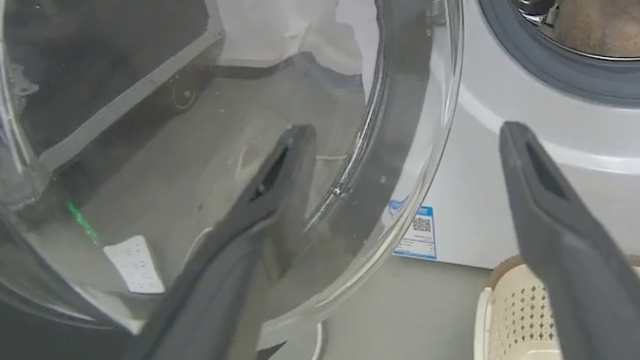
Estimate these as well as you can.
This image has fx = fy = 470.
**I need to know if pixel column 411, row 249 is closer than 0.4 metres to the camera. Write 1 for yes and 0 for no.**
0

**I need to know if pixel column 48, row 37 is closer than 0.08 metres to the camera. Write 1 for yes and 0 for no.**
0

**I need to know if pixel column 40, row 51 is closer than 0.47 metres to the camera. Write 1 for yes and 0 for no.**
1

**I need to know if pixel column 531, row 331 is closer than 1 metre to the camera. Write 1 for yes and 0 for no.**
1

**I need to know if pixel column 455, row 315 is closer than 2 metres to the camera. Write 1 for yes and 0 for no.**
1

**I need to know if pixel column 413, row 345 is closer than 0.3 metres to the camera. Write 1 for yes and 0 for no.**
0

